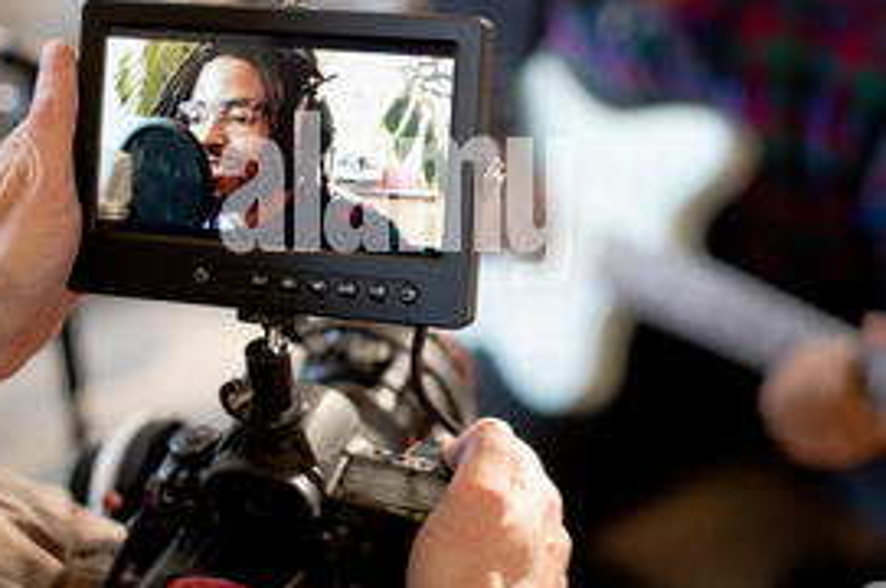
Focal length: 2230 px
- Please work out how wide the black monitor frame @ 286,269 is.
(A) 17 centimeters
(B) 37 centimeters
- A
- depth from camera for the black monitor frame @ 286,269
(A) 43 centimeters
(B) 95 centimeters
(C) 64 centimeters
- B
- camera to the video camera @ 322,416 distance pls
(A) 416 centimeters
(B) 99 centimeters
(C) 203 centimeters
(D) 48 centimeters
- B
